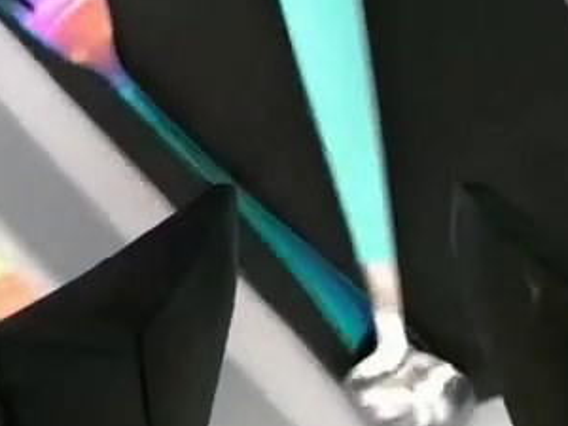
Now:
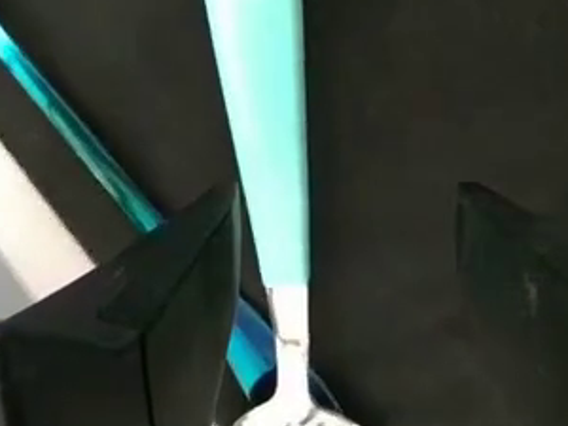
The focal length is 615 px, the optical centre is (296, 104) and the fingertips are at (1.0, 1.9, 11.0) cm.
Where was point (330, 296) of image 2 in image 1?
[416, 268]
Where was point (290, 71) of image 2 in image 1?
[365, 105]
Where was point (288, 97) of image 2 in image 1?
[368, 123]
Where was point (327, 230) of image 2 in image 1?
[408, 217]
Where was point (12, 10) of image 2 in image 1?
[149, 81]
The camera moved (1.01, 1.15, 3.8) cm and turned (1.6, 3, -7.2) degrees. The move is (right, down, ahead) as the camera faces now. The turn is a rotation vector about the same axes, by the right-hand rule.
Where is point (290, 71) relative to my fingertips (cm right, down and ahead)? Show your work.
Same point in image 1: (365, 105)
Lens distortion: small
With the camera's turn undone = (365, 105) rotated by (-1.6, -3, 7.2) degrees = (331, 129)
Parallax in y = 129 − 71 = 58 px
Pixels from centre = 129 − 104 = 25 px
Depth = (focal length × move down − pixels from centre × move ahead) / parallax = (615 × 1.15 − 25 × 3.8) / 58 = (707.25 − 95) / 58 = 612.25 / 58 = 10.6 cm
Right of the camera = (x − centre x) × depth / focal length = (290 − 296) × 10.6 / 615 = -0.1 cm
Down from the camera = (y − centre y) × depth / focal length = (71 − 104) × 10.6 / 615 = -0.6 cm
From the fingertips = (right, down, depth) − fingertips = (-0.1, -0.6, 10.6) − (1.0, 1.9, 11.0) = (-1.1, -2.5, -0.4) cm
Would closing now pinch that exact spot? no
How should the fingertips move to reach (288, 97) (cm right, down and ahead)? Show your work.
Same point in image 1: (368, 123)
Lens distortion: small
With the camera's turn undone = (368, 123) rotated by (-1.6, -3, 7.2) degrees = (332, 147)
Parallax in y = 147 − 97 = 50 px
Pixels from centre = 147 − 104 = 43 px
Depth = (focal length × move down − pixels from centre × move ahead) / parallax = (615 × 1.15 − 43 × 3.8) / 50 = (707.25 − 163.4) / 50 = 543.85 / 50 = 10.9 cm
Right of the camera = (x − centre x) × depth / focal length = (288 − 296) × 10.9 / 615 = -0.1 cm
Down from the camera = (y − centre y) × depth / focal length = (97 − 104) × 10.9 / 615 = -0.1 cm
From the fingertips = (right, down, depth) − fingertips = (-0.1, -0.1, 10.9) − (1.0, 1.9, 11.0) = (-1.1, -2.0, -0.1) cm
Would closing now pinch that exact spot? no
